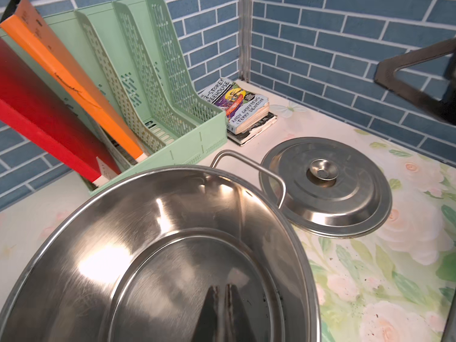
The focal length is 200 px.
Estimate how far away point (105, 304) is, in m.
0.276
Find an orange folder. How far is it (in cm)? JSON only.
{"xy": [23, 24], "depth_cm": 21.8}
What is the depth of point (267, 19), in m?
0.633
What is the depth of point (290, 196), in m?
0.411
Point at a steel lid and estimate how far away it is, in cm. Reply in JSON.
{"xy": [339, 197], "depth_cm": 39.7}
